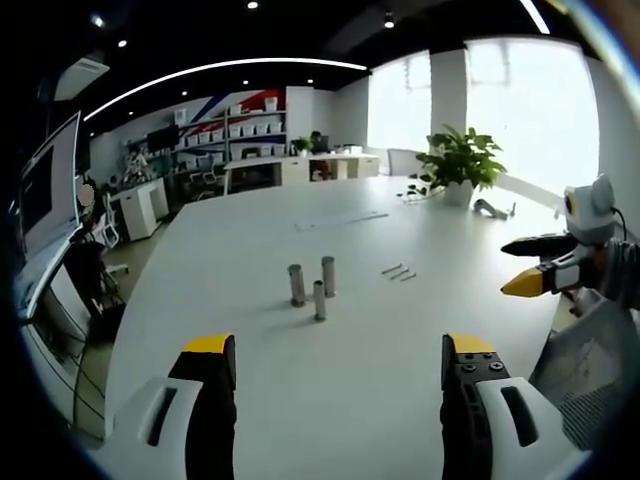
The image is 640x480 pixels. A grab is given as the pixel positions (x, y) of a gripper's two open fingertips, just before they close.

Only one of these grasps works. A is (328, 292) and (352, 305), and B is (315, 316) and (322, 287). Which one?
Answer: B

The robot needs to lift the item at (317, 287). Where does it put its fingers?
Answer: [[308, 294], [331, 308]]

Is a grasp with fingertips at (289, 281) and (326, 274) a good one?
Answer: No

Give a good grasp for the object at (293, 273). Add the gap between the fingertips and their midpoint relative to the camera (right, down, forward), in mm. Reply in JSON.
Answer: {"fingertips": [[283, 286], [310, 283]], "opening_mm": 41, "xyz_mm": [-53, 61, 307]}

